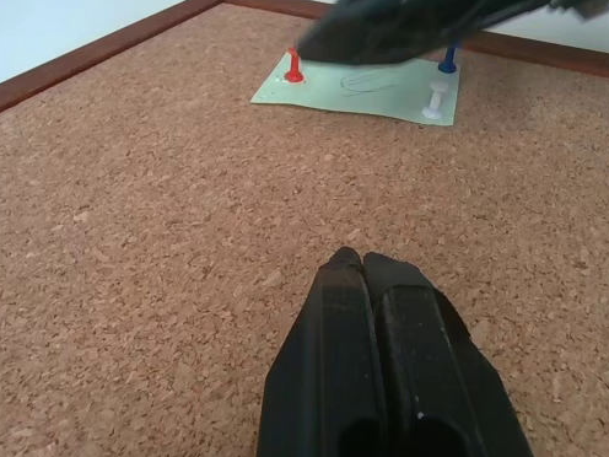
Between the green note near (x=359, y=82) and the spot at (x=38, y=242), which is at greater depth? the green note near (x=359, y=82)
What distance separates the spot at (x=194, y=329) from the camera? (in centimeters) 10.8 centimeters
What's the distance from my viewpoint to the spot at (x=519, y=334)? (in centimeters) 10.3 centimeters
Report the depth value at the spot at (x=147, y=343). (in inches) 4.2 inches
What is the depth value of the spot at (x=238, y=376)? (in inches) 3.9 inches
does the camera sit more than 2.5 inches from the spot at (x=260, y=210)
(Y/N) Y
